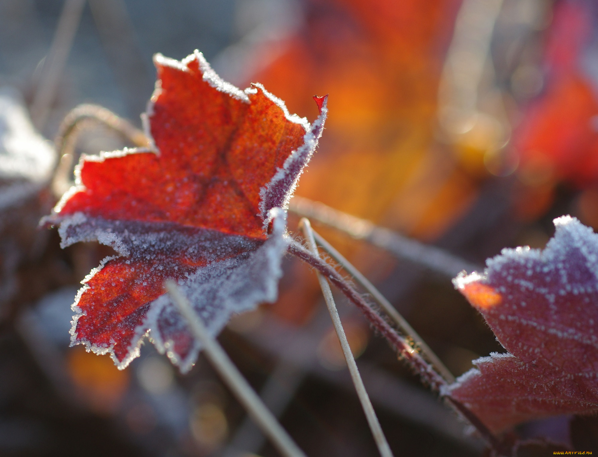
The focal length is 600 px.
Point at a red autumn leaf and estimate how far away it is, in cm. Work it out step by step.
Pixel: (184, 211)
Edges: (105, 352), (259, 84)
Size in the image = √((259 − 105)² + (352 − 84)²) = 309 px
Physical size ≈ 4.2 cm
Distance = focal length × physical size / size in the image = 600 × 4.2 / 309 = 8.2 cm
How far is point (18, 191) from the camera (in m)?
0.11
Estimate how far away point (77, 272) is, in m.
0.13
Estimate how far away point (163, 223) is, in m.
0.09
